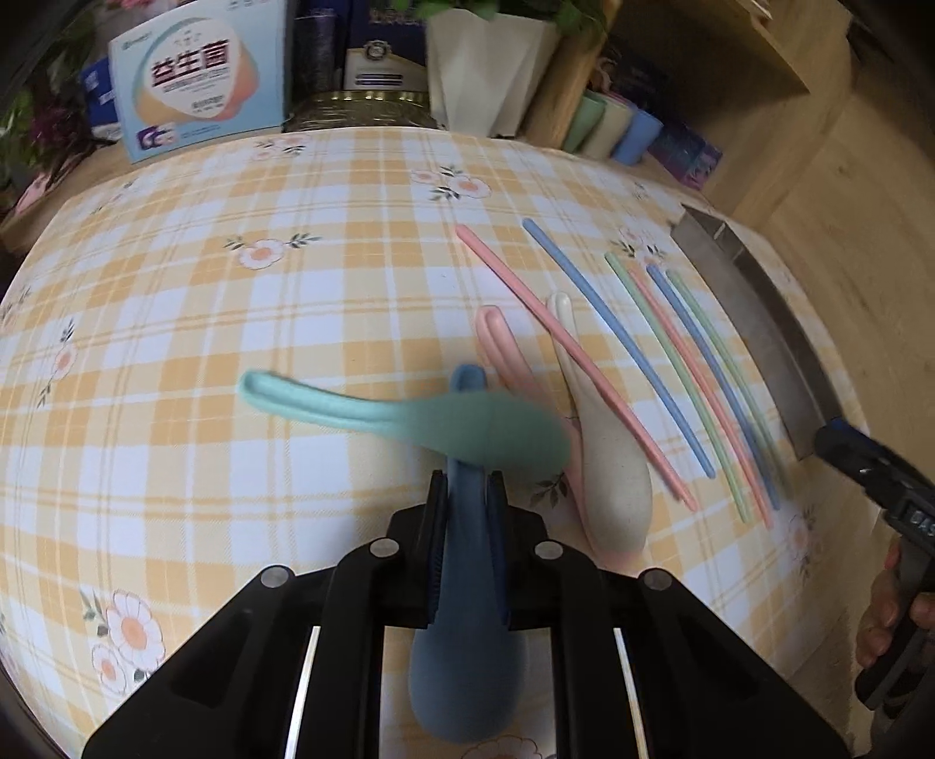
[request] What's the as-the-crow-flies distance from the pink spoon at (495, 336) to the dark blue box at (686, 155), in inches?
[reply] 26.5
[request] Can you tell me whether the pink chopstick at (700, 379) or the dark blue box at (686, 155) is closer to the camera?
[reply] pink chopstick
